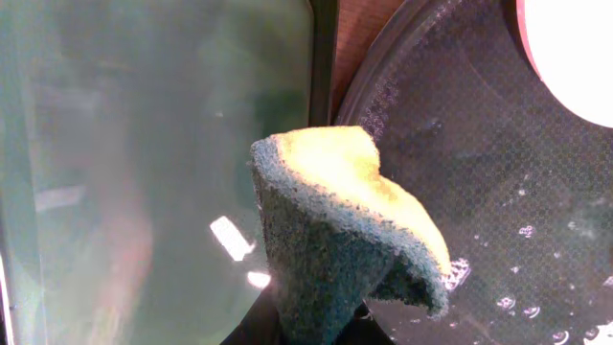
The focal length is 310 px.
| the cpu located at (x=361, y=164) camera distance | Cpu not visible. |
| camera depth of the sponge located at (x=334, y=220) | 0.059 m. |
